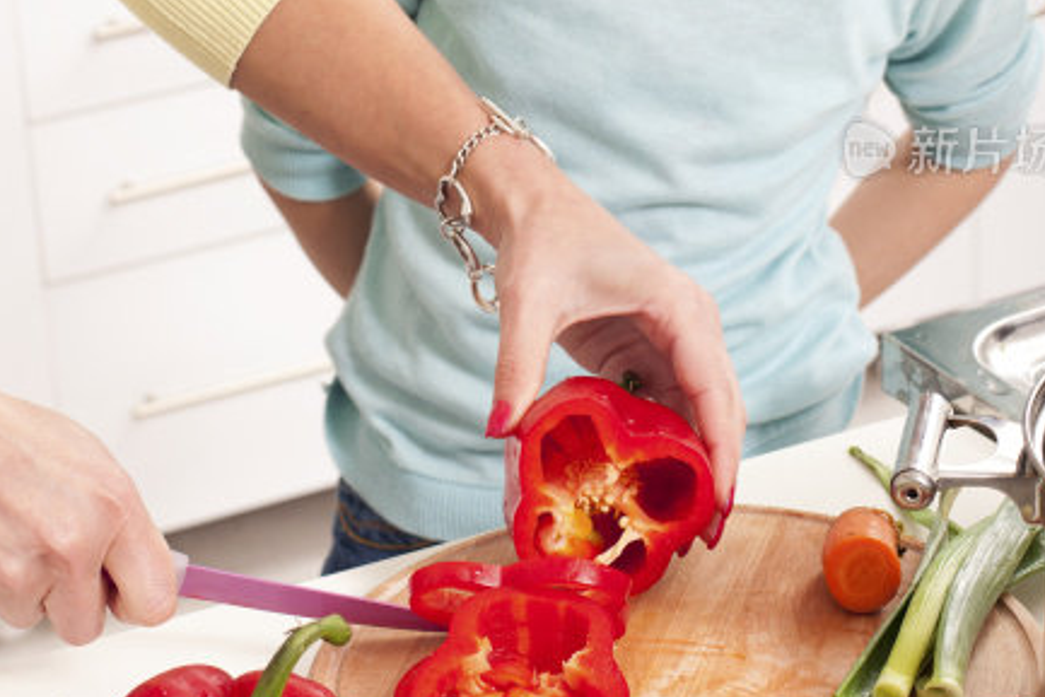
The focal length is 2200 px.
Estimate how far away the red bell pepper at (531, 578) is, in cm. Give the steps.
Edges: (409, 586), (631, 597)
Real span ~ 10.6 cm
Span in the image = sqrt((631 - 409)**2 + (597 - 586)**2) = 222 px
Distance from the camera = focal length * real span / span in the image = 2200 * 10.6 / 222 = 105.0 cm
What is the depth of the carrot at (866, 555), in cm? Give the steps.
Edges: (862, 506), (862, 616)
Real span ~ 5.4 cm
Span in the image = 616 - 506 = 110 px
Distance from the camera = focal length * real span / span in the image = 2200 * 5.4 / 110 = 108.0 cm
